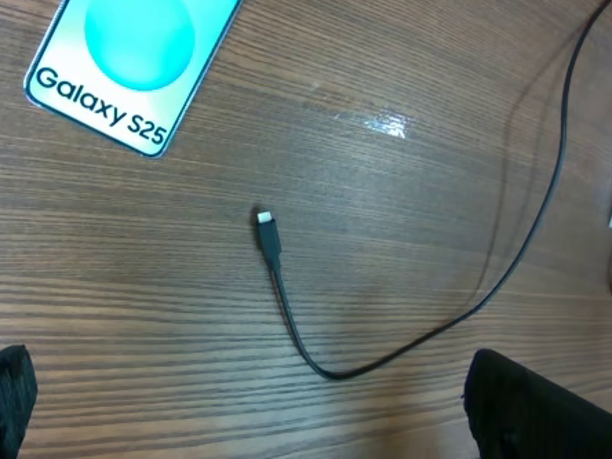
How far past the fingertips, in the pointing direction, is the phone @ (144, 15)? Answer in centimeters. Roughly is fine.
16 centimeters
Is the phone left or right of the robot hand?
left
